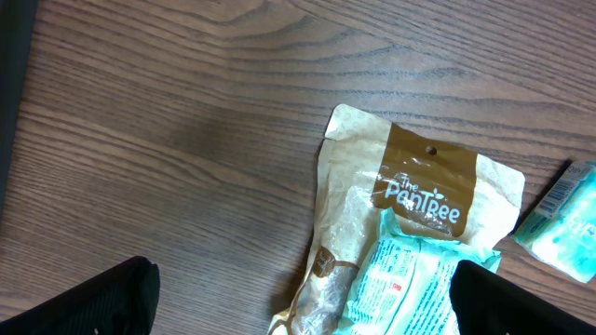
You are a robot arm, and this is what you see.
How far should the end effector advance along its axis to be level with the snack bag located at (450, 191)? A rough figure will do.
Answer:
Looks like 0.11 meters.
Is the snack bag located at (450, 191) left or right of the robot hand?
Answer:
Hmm, right.
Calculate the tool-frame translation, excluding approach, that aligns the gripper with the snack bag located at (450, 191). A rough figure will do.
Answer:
You'd move 0.11 meters to the right and 0.03 meters down.
